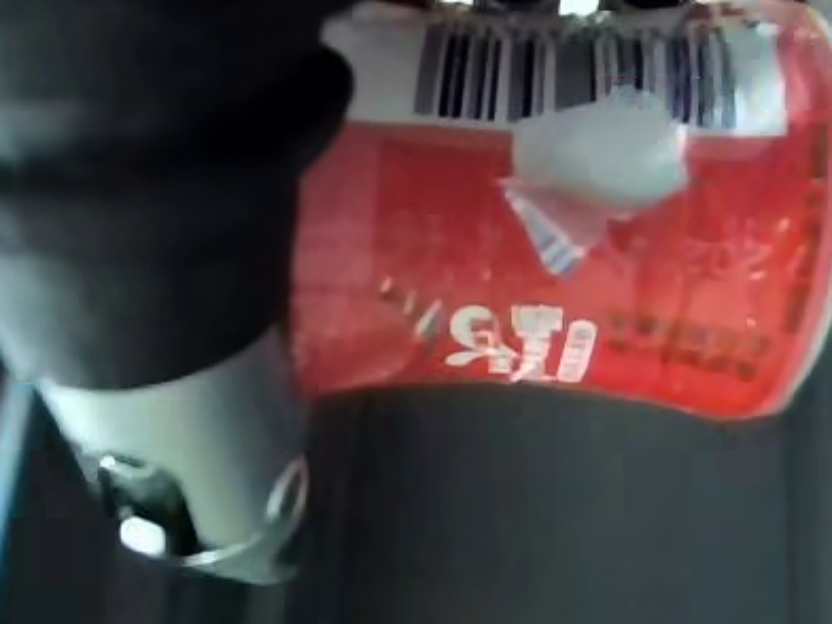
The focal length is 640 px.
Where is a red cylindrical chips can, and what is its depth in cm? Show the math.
Position in the image: (631, 274)
Edge pixels: (569, 388), (588, 15)
Apparent span = √((588 - 569)² + (388 - 15)²) = 373 px
Physical span ≈ 5.3 cm
Depth = focal length × physical span / apparent span = 640 × 5.3 / 373 = 9.1 cm
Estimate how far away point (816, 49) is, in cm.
8.3
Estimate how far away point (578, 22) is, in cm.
9.2
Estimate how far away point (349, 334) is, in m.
0.087
